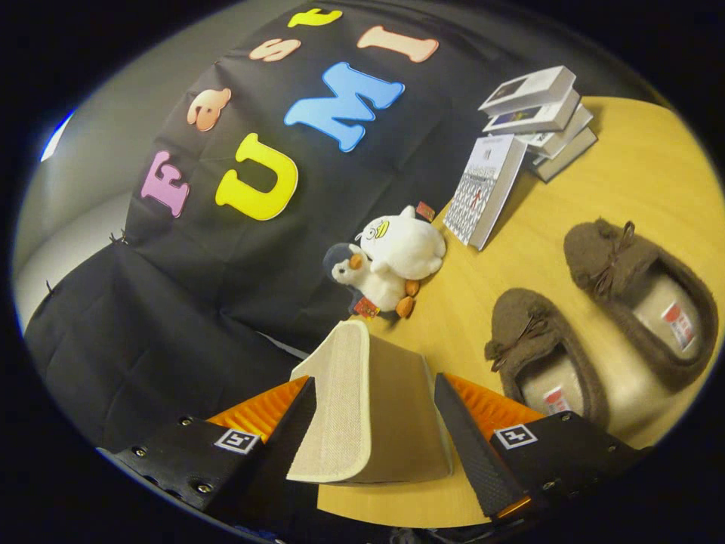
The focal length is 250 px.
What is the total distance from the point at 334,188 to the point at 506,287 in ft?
2.15

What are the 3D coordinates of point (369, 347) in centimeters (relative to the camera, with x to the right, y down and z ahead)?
(0.9, 11.2, 31.0)

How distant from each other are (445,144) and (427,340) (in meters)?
0.69

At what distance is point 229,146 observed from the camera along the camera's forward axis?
2.388 feet

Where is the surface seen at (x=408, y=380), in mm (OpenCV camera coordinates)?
(63, 172, 310)

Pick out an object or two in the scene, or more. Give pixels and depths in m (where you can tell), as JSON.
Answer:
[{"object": "wooden table", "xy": [640, 174]}, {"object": "storage box", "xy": [368, 423]}, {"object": "book", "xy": [485, 193], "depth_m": 0.394}, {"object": "white plush duck", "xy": [405, 245], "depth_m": 0.511}, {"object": "small plush penguin", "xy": [368, 283], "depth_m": 0.542}]

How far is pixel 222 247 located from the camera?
889mm

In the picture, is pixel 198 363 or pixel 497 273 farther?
pixel 198 363

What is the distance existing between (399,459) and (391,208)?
0.78 metres

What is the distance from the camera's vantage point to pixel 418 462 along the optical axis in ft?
0.61

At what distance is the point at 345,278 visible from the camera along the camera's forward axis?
54.2cm

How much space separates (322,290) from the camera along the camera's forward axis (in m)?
0.95

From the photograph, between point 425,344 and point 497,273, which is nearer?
point 497,273

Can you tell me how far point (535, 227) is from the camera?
317 millimetres

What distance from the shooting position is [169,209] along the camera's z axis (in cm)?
83.1

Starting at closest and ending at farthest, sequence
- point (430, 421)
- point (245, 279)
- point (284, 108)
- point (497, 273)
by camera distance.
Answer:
point (430, 421), point (497, 273), point (284, 108), point (245, 279)

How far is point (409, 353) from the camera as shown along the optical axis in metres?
0.37

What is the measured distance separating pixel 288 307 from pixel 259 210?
458 millimetres
